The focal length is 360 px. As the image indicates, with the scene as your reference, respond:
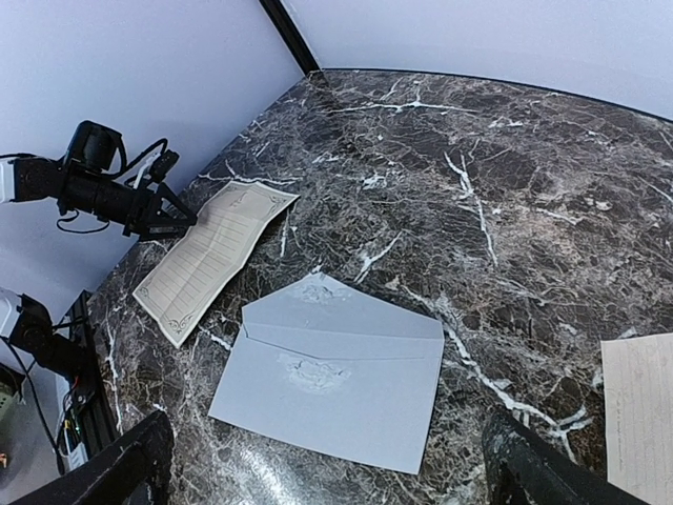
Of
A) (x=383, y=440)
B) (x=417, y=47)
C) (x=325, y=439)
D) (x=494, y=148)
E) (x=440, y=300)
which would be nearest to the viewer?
(x=383, y=440)

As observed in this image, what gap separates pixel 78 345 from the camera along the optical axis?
49.1 cm

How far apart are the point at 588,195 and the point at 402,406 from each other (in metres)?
0.26

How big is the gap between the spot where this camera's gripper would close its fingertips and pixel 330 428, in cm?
20.3

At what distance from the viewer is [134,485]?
0.07 m

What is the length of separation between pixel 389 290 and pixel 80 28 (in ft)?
2.24

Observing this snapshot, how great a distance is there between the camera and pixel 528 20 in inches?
13.71

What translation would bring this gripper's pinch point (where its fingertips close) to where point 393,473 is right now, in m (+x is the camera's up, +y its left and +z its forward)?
(-0.112, -0.050, 0.138)

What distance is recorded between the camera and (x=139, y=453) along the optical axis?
73mm

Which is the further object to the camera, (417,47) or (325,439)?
(417,47)

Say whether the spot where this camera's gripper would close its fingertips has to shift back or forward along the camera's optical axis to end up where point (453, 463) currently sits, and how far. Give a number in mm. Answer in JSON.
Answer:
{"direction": "forward", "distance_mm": 124}

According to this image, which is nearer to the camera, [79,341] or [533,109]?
[533,109]

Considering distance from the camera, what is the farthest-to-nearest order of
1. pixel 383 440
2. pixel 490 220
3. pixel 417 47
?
pixel 417 47 > pixel 490 220 > pixel 383 440

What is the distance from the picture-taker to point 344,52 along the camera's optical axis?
67.2 cm

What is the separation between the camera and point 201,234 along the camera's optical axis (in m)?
0.53

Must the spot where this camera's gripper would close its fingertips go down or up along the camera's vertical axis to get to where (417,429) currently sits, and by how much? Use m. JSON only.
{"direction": "down", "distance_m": 0.080}

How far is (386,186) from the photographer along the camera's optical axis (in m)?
0.41

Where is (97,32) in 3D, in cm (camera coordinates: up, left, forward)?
(40.7, 42.1, 48.3)

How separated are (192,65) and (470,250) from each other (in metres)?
0.64

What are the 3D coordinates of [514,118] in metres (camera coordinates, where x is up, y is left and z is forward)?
(0.167, -0.233, 0.383)

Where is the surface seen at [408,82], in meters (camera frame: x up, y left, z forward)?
(0.279, -0.134, 0.534)

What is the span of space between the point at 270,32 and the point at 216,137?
10.75 inches

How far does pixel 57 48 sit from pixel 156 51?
7.78 inches

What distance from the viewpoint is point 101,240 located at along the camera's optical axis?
648 millimetres

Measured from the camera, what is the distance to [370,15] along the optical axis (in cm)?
53.5

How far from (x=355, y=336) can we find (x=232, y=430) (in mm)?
152

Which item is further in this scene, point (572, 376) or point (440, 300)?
point (440, 300)
